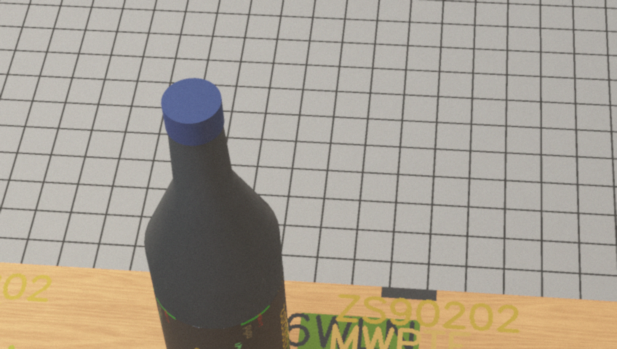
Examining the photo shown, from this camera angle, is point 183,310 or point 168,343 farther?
point 168,343

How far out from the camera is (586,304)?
956mm

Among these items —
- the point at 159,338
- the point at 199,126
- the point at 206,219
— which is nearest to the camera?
the point at 199,126

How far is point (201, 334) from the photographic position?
784mm

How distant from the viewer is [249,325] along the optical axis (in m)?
0.785

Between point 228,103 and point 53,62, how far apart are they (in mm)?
285

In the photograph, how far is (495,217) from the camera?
1901 millimetres

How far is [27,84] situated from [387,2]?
0.569 meters

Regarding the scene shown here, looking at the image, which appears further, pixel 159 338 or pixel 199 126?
pixel 159 338

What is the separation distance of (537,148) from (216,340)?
1252mm

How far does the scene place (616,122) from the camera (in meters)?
1.999

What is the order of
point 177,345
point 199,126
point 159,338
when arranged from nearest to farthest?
1. point 199,126
2. point 177,345
3. point 159,338

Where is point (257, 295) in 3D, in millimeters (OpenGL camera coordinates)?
(-28, -67, -768)

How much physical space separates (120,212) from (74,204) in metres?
0.068

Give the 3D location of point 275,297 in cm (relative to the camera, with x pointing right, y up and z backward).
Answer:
(-1.9, -7.0, -79.0)

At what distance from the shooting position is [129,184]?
6.428 ft

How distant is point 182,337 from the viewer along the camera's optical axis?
0.796 m

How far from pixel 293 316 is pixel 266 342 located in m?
0.148

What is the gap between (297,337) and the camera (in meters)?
0.948

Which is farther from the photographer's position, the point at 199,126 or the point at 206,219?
the point at 206,219

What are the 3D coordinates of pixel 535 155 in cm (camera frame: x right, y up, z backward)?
(32.3, 2.6, -196.6)

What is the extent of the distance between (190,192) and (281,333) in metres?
0.145

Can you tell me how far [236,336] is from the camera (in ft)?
2.584
